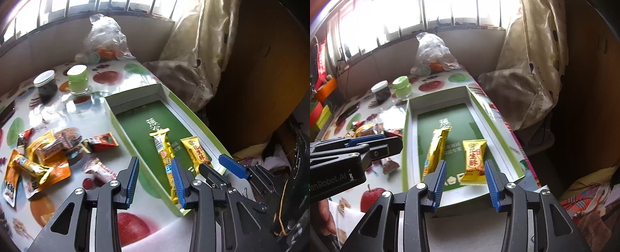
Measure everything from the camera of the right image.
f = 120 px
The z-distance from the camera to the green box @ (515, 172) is 0.145 meters.
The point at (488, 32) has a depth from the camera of 0.484 meters.
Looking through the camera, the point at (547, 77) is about 0.389 meters away.
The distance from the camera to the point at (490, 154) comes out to 0.186 meters.
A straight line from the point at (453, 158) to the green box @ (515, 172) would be 0.097 meters long.
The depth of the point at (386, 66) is 0.483 meters.
